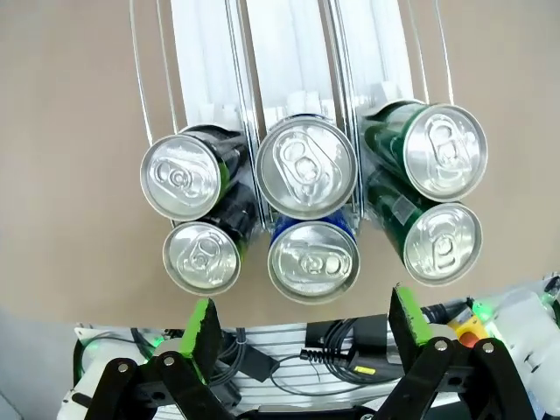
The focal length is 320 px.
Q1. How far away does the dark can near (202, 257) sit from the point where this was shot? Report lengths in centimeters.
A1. 19.5 centimeters.

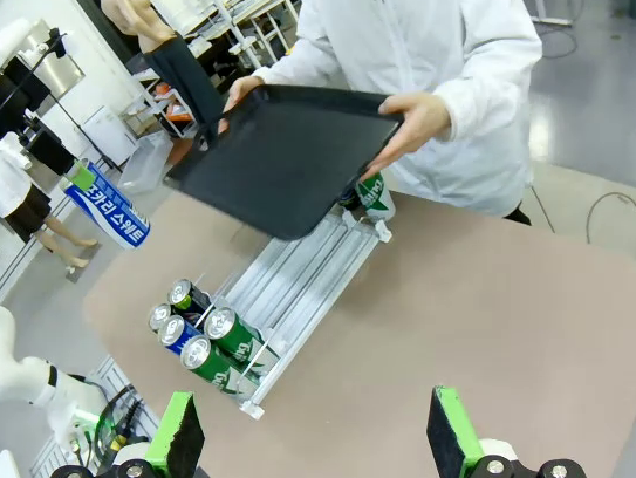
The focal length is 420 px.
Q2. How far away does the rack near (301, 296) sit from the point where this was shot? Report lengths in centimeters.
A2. 72.2 centimeters.

